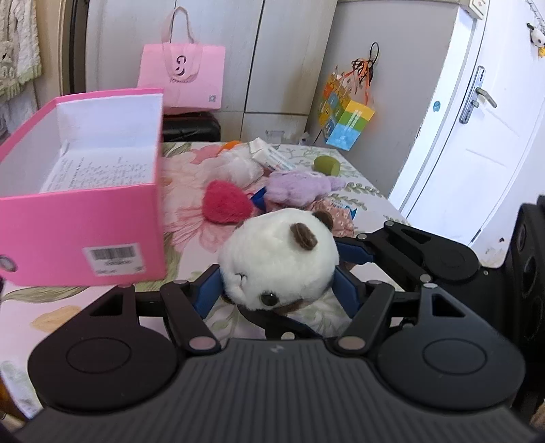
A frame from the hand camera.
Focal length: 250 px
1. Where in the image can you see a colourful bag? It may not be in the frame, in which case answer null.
(347, 120)
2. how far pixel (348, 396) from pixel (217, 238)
Approximately 9.9 inches
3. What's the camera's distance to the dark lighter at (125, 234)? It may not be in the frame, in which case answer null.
null
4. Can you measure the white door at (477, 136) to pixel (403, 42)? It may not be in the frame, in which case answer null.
Approximately 17.3 inches
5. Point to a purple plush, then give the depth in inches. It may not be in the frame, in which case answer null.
(299, 186), 10.6 inches
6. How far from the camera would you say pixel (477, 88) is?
Approximately 21.8 inches
